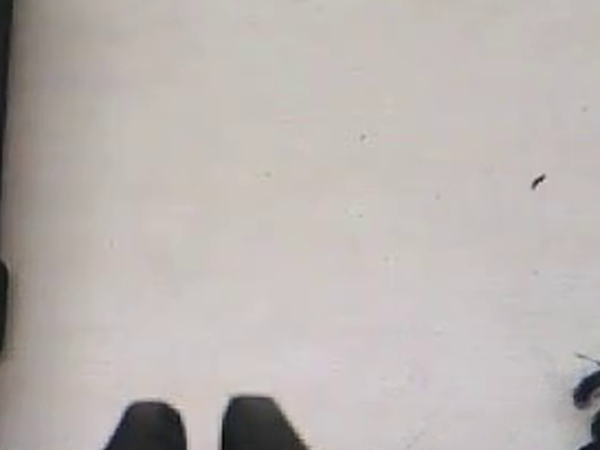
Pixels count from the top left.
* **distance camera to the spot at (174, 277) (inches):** 12
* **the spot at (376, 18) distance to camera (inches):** 13
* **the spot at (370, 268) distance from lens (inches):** 12
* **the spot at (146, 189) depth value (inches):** 13
